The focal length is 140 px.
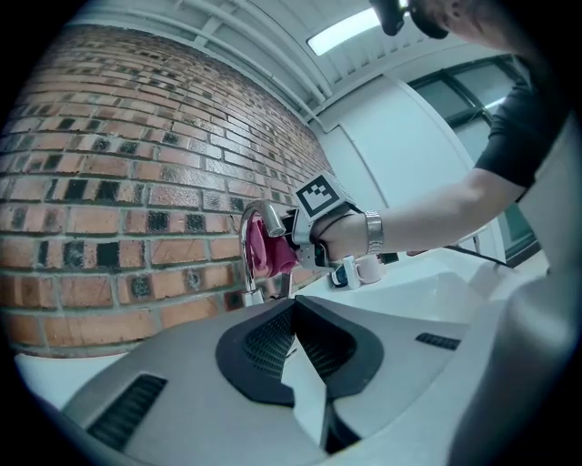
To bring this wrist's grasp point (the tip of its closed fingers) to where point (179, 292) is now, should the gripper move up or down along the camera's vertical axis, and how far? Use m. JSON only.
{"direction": "down", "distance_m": 0.062}

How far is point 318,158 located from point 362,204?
0.662 metres

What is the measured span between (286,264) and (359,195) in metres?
1.427

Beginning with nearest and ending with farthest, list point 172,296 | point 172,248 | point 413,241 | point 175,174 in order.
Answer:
1. point 413,241
2. point 172,296
3. point 172,248
4. point 175,174

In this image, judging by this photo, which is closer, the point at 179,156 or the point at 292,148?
the point at 179,156

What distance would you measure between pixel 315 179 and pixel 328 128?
1.915 m

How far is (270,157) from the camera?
0.598 m

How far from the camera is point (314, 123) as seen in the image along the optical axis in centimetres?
167.0

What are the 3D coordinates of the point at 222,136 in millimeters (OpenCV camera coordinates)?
(-249, -338, 403)

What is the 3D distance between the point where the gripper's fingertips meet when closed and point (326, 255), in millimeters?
121

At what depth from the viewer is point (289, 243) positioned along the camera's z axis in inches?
9.95

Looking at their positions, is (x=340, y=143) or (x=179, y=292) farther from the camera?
(x=340, y=143)

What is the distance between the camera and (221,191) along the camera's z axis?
0.348 m

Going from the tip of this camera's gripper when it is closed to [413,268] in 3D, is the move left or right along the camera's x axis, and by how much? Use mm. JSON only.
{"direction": "right", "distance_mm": 462}

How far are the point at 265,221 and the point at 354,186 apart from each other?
1515 millimetres

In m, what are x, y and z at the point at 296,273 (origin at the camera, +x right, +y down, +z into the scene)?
(0.014, 0.147, 0.467)

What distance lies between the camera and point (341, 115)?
4.704 ft

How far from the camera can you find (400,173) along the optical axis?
3.656 feet

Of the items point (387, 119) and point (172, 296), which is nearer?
point (172, 296)

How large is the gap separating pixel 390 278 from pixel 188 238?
611mm

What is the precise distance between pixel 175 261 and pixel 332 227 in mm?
298

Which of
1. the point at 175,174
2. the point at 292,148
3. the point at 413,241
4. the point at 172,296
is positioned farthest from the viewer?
the point at 292,148

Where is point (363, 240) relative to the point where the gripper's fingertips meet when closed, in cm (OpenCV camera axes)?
(10.0, -3.9, 8.4)

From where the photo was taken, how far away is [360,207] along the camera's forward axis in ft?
4.527

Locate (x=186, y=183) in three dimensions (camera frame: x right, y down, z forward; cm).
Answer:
(-25.5, -11.7, 27.6)

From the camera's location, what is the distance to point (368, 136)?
127.0 cm

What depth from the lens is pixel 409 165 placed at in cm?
105.1
